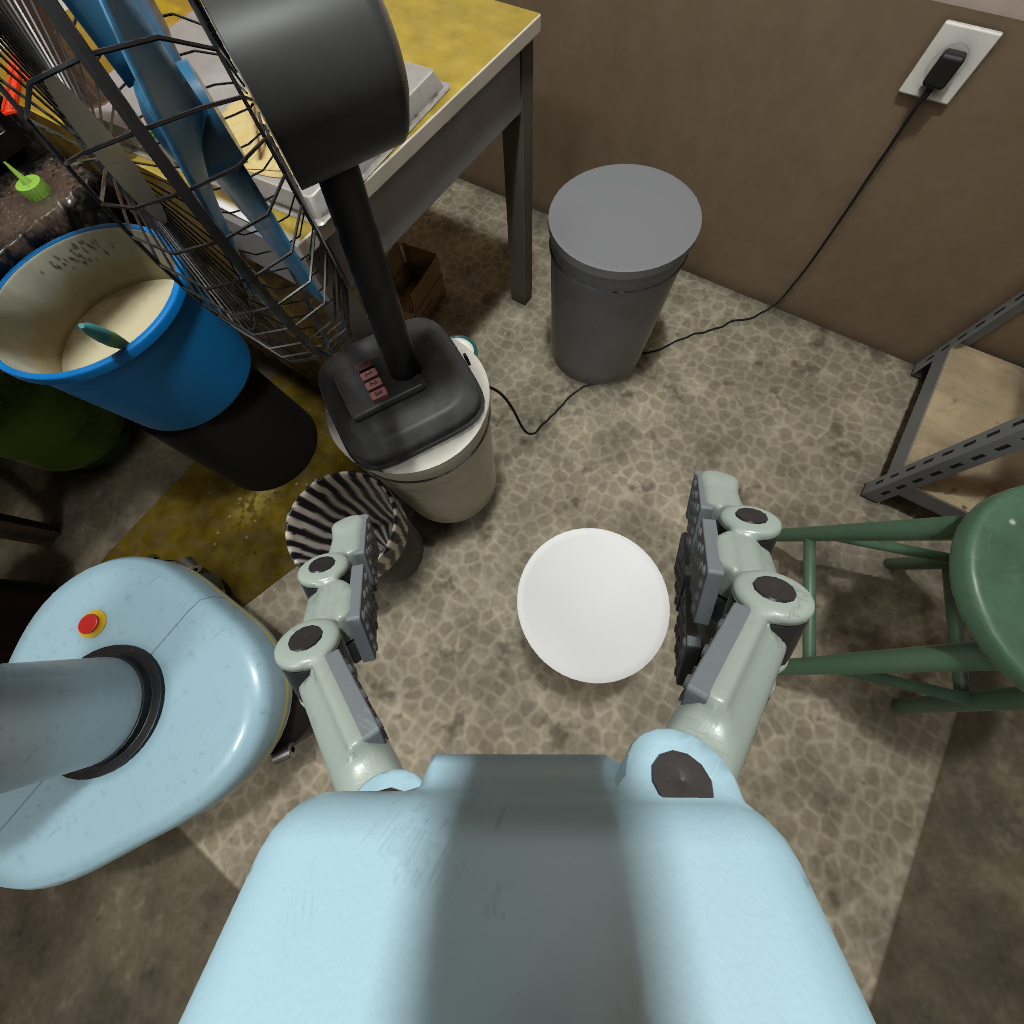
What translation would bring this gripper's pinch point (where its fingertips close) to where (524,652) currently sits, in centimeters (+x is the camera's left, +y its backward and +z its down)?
(-2.3, -70.8, 31.4)

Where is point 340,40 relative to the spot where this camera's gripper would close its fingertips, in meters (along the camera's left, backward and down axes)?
(0.122, -0.110, -0.328)

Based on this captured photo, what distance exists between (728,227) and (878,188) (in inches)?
11.75

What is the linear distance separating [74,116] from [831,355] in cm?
144.5

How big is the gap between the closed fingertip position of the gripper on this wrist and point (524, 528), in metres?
0.80

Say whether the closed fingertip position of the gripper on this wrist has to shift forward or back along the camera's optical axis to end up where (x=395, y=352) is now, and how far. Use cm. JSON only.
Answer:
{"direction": "forward", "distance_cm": 38.4}

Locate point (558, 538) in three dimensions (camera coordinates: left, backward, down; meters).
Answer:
(-0.082, -0.659, 0.047)

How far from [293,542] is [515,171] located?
0.91m

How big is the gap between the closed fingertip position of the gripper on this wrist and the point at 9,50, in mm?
400

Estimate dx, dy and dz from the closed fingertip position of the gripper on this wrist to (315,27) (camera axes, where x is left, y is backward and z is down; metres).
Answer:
(0.136, -0.103, -0.328)

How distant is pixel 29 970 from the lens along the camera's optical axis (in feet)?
2.37

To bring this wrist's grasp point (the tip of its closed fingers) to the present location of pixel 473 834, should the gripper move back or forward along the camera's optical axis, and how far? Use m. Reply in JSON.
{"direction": "back", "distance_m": 0.101}

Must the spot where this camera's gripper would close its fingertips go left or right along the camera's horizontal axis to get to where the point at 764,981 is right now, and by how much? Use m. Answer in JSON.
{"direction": "right", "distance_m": 0.018}

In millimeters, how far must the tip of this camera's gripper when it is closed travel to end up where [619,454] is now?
904

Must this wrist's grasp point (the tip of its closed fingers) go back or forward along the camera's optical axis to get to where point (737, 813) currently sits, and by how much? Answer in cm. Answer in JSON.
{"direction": "back", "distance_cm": 10.0}

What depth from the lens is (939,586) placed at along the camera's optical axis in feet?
2.81

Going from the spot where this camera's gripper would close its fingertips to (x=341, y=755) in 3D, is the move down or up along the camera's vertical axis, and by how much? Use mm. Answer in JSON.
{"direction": "down", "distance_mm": 41}

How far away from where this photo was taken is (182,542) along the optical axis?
0.97 meters

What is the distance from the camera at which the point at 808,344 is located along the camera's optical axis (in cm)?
106.6

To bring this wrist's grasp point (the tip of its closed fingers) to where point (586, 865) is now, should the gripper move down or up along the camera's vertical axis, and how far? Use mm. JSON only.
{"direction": "down", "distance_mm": 33}
